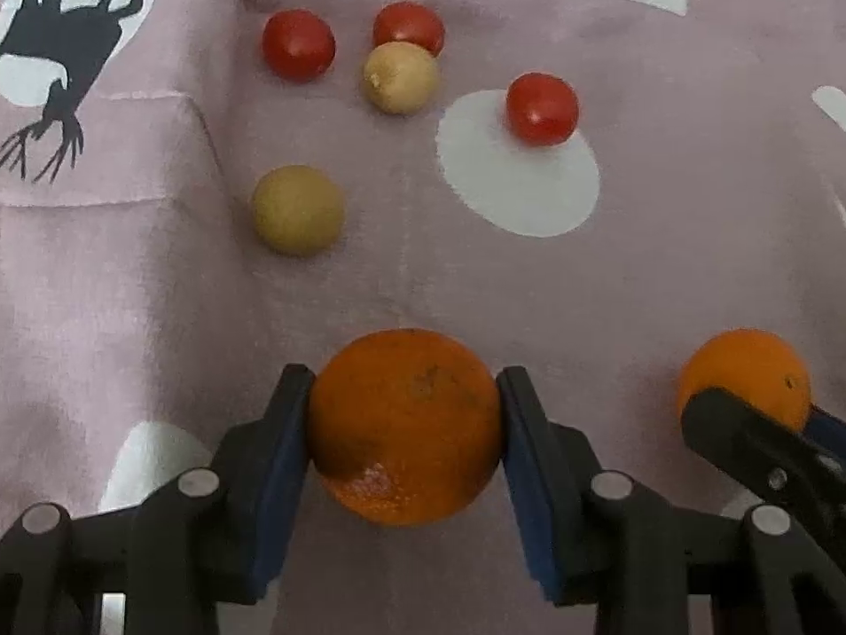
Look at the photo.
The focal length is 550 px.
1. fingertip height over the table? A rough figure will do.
2 cm
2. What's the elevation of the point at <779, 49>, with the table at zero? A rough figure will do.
2 cm
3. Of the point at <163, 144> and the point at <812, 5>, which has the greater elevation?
The point at <812, 5>
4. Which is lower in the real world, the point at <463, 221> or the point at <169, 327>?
The point at <463, 221>
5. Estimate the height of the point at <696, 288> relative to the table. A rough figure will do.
0 cm
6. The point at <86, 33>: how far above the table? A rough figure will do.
2 cm
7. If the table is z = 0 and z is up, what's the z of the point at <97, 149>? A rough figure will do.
2 cm
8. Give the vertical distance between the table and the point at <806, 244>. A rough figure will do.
2 cm
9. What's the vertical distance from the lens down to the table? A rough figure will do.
14 cm
